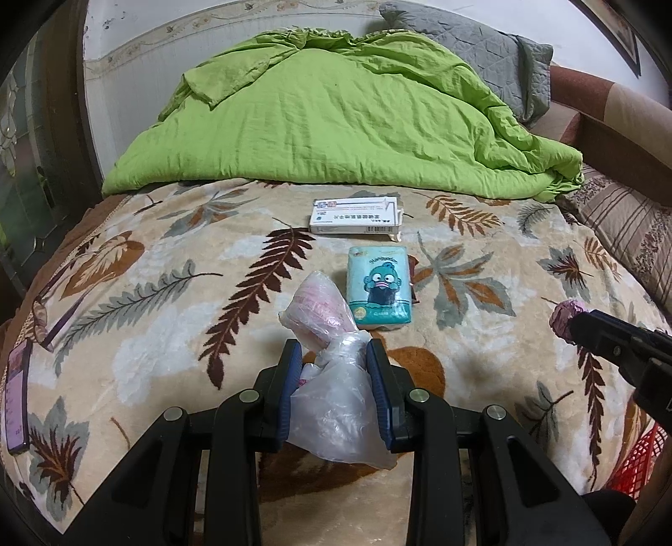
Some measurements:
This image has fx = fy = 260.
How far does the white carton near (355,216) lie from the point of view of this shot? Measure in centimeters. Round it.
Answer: 32 cm
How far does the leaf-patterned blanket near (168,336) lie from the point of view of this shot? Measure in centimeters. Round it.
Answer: 20 cm
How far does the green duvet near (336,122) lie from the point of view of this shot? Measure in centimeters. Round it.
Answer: 47 cm
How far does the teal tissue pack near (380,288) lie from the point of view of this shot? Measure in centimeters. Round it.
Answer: 22 cm
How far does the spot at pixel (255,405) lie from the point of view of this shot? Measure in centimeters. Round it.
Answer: 7 cm
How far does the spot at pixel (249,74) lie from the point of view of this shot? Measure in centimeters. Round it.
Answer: 42 cm
